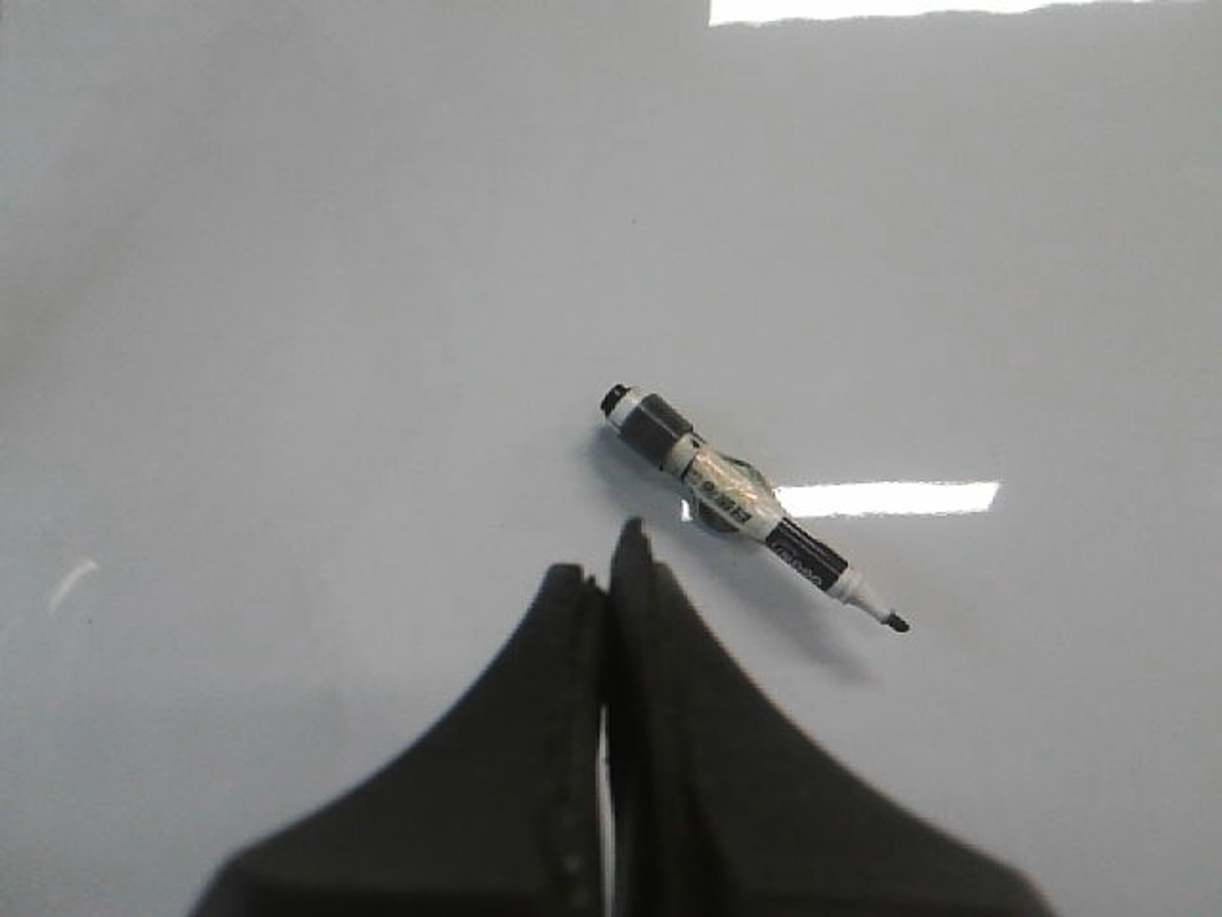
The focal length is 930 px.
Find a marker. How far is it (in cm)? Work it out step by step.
Location: (732, 495)
Opposite edges: (618, 385), (836, 598)
Size in pixels = √((836 - 618)² + (598 - 385)²) = 305 px
Real size ≈ 11.1 cm
Depth = focal length × real size / size in pixels = 930 × 11.1 / 305 = 33.8 cm
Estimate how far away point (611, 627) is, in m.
0.122
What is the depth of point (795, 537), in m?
0.339
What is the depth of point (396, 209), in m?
0.393
